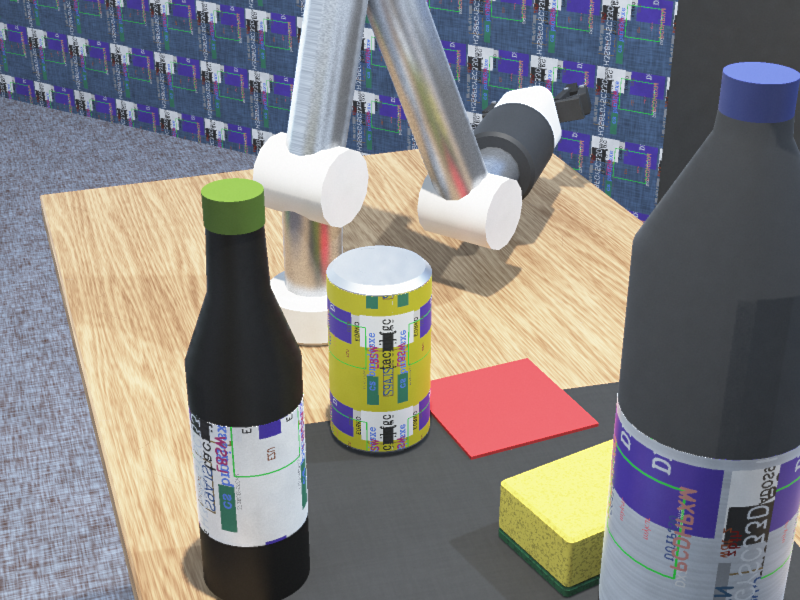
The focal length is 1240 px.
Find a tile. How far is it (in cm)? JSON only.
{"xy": [504, 408], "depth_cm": 84.7}
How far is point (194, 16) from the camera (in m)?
3.85
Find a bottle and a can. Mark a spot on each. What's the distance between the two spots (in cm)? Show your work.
Bottle: at (713, 365), depth ≈ 50.9 cm
Can: at (379, 348), depth ≈ 76.2 cm
Offset in the image plane ≈ 14.1 cm
Depth offset = 76.2 − 50.9 = 25.3 cm
Total distance = √(offset in the image plane² + depth offset²) = √(14.1² + 25.3²) = 29.0 cm
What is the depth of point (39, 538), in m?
2.22
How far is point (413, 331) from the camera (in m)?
0.77
